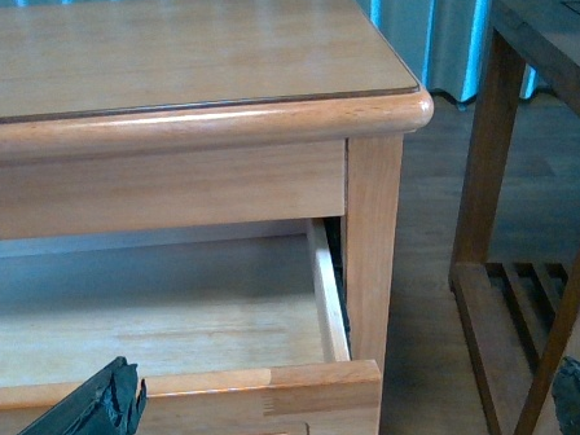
### Which of the surface at (439,381) and the surface at (370,345) is at the greater distance from the camera?
the surface at (439,381)

### Is the surface at (436,73) nearer than 300 cm to the camera or not?
yes

### Would the surface at (218,61) be farther from the viewpoint than the surface at (484,302)?
no

### Camera distance of the surface at (299,330)? No need to be exact.
roughly 44 cm

